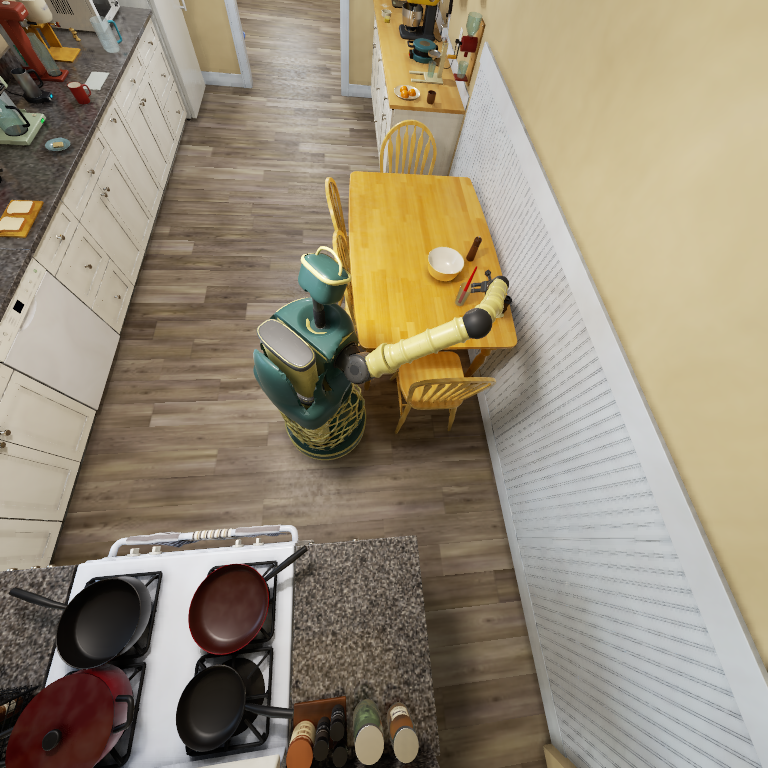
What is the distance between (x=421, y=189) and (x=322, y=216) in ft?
4.265

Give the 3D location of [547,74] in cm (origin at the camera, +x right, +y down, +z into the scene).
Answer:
(84.8, -160.5, 169.6)

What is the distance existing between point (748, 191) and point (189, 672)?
2201 mm

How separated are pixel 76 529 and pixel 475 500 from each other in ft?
8.327

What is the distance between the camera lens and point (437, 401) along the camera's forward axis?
6.890ft

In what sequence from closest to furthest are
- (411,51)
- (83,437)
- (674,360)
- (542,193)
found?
1. (674,360)
2. (542,193)
3. (83,437)
4. (411,51)

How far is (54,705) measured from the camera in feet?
2.973

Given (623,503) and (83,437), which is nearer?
(623,503)

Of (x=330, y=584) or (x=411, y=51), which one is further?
(x=411, y=51)

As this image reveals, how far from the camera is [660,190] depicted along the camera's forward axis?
3.674 feet

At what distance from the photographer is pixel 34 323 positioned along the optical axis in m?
1.762

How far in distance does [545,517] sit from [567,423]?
1.901ft

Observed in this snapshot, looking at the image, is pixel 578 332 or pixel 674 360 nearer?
pixel 674 360

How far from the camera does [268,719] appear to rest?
1.036 meters

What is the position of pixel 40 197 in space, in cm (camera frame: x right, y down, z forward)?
(-197.5, -107.2, 188.1)

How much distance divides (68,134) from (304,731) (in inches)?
134.89

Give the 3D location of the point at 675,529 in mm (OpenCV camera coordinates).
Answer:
(962, 480, 1079)

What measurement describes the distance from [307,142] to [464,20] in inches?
76.08

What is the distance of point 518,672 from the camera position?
6.289ft

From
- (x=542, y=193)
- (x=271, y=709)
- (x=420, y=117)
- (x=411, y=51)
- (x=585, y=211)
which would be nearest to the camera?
(x=271, y=709)

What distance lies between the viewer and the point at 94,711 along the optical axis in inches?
35.88

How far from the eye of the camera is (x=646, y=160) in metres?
1.167

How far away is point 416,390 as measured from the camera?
6.949ft
